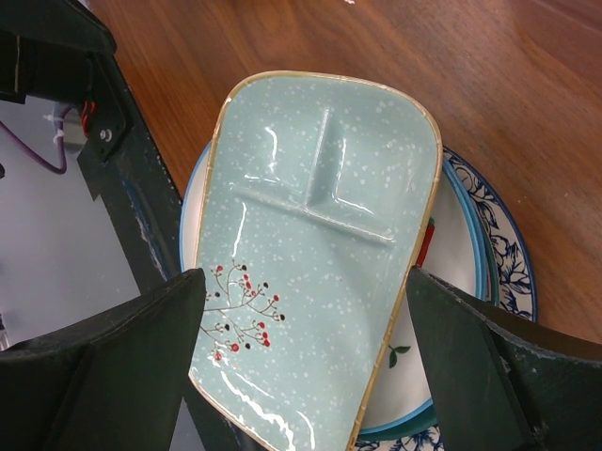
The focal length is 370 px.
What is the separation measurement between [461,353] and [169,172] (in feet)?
1.11

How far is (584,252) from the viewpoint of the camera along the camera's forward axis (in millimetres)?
188

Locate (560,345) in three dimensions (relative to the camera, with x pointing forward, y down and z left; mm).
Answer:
(70, 22, -48)

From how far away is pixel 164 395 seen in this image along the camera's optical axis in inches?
4.21

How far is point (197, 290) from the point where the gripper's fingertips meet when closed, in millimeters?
42

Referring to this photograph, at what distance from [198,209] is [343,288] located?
4.91 inches

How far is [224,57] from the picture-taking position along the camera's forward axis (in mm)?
320

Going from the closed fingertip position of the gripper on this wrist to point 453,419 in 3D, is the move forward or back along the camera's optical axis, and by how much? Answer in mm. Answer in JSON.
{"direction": "back", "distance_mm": 47}

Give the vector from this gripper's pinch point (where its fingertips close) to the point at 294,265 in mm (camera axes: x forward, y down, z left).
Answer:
(73, 3, 7)

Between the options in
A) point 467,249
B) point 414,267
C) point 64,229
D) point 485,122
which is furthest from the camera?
point 64,229

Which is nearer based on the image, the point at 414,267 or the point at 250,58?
the point at 414,267

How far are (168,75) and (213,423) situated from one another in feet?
1.11

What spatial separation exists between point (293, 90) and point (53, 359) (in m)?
0.17

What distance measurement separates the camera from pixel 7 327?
621 mm

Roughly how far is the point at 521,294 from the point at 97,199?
445mm

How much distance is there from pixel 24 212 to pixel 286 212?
0.54m

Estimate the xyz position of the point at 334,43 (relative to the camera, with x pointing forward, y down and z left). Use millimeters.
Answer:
(260, -133, -18)

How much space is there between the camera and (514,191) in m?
0.20

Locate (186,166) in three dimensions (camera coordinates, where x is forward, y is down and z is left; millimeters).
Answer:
(355, -62, 117)

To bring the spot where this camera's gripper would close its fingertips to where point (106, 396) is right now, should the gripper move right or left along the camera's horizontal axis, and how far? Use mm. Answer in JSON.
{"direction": "left", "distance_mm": 41}

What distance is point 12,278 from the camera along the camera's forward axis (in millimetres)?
598

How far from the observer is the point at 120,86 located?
1.335 ft

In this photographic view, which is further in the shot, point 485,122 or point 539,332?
point 485,122

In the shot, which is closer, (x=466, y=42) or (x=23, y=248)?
(x=466, y=42)

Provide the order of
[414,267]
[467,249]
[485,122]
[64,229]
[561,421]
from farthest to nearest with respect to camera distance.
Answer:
[64,229] > [485,122] > [467,249] > [414,267] > [561,421]

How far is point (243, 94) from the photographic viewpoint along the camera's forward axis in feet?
0.69

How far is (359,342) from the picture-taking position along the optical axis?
0.20 meters
